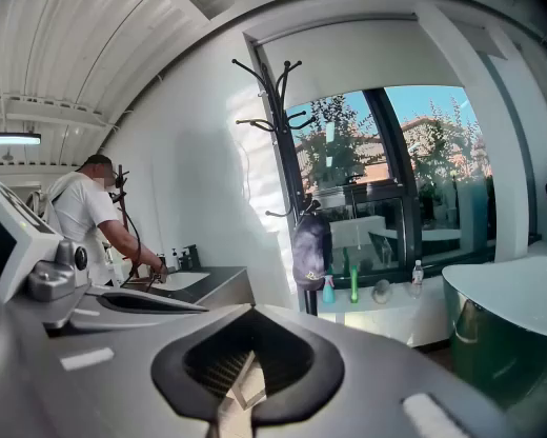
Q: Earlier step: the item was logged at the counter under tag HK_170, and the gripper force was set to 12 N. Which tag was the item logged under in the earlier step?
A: Tag HK_170.
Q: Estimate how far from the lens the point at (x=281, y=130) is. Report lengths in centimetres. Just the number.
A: 56.6
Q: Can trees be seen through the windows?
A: Yes, trees are visible outside the windows.
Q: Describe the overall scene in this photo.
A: A person in a white top stands at a counter with a white basin on the left of a bright room with pale walls. A dark coat rack with a dark item hanging on it stands near large dark-framed windows, and a tub with a dark green outside is on the right. The gripper fills much of the foreground.
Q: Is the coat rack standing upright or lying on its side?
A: The coat rack is standing upright.
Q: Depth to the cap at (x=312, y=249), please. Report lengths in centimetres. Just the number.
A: 46.1
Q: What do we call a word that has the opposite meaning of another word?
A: It is called an antonym.
